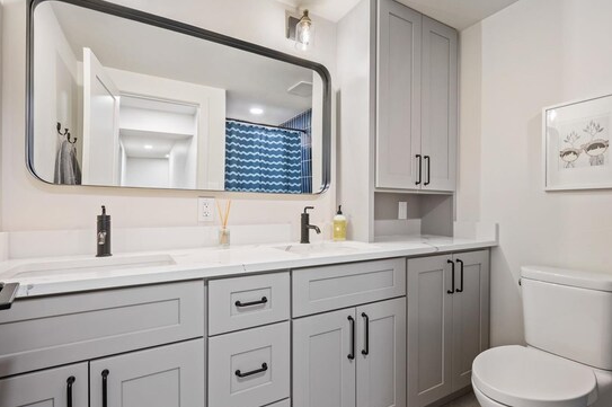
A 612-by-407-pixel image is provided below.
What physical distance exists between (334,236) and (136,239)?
108 centimetres

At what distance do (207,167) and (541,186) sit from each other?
1820 millimetres

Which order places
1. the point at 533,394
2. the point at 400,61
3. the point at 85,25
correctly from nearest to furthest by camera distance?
the point at 533,394, the point at 85,25, the point at 400,61

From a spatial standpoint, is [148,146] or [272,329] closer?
[272,329]

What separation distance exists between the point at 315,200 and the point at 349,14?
1174mm

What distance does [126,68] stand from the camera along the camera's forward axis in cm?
151

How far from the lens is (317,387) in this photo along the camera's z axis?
1.34 m

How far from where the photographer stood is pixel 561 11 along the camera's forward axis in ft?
5.80

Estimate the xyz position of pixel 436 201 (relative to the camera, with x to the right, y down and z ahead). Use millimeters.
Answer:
(966, -14, 2420)

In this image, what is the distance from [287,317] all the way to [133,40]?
145 centimetres

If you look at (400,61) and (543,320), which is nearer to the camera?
(543,320)

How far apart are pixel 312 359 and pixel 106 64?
1.58 meters

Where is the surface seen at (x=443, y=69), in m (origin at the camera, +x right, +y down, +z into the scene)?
(0.91, -0.89, 2.19)

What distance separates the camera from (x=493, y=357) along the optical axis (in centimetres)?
145

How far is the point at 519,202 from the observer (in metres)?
1.93

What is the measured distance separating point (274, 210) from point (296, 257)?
2.09 feet

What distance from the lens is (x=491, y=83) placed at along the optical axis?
209 cm

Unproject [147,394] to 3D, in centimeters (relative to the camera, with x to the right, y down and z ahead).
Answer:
(-51, 61, 101)

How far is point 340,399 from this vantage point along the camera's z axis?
1398 millimetres

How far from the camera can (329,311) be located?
1380mm

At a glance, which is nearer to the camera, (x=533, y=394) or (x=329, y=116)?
(x=533, y=394)

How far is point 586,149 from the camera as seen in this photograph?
1.62m

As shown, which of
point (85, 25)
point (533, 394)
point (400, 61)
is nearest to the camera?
point (533, 394)
